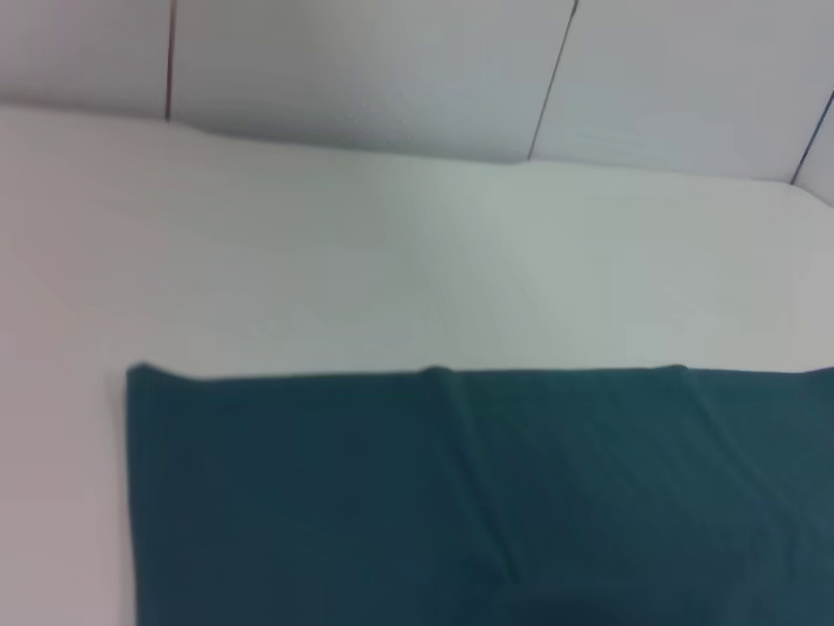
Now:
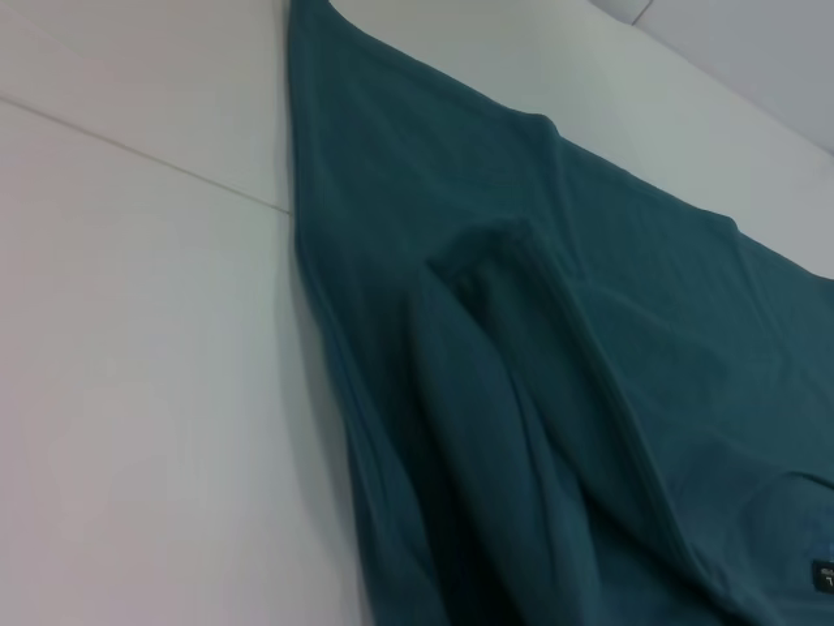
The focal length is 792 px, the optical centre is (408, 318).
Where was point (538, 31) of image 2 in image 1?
[420, 237]
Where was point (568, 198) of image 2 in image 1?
[480, 457]
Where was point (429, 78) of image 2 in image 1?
[295, 392]
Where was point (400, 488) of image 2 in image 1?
out of view
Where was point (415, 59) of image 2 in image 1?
[279, 371]
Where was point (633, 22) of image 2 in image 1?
[527, 157]
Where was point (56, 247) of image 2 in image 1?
out of view
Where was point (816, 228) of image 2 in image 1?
[786, 296]
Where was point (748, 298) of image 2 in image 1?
[723, 461]
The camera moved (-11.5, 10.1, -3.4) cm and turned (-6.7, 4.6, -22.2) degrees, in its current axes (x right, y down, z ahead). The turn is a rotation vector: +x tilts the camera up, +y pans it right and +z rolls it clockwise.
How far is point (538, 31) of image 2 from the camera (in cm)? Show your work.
Match in image 1: (420, 237)
Lens distortion: small
Corrected for the turn = (420, 237) rotated by (6.7, -4.6, 22.2) degrees = (406, 143)
Disparity in x = 406 - 538 = -132 px
Pixels from centre = 406 - 408 = -2 px
Depth = (focal length × move right - pixels from centre × move ahead) / disparity = (792 × (-11.5) - (-2) × (-3.4)) / (-132) = (-9108 - 6.8) / (-132) = -9114.8 / (-132) = 69.1 cm
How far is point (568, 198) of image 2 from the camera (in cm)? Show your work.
Match in image 1: (480, 457)
Lens distortion: small
Corrected for the turn = (480, 457) rotated by (6.7, -4.6, 22.2) degrees = (378, 370)
Disparity in x = 378 - 568 = -190 px
Pixels from centre = 378 - 408 = -30 px
Depth = (focal length × move right - pixels from centre × move ahead) / disparity = (792 × (-11.5) - (-30) × (-3.4)) / (-190) = (-9108 - 102) / (-190) = -9210 / (-190) = 48.5 cm
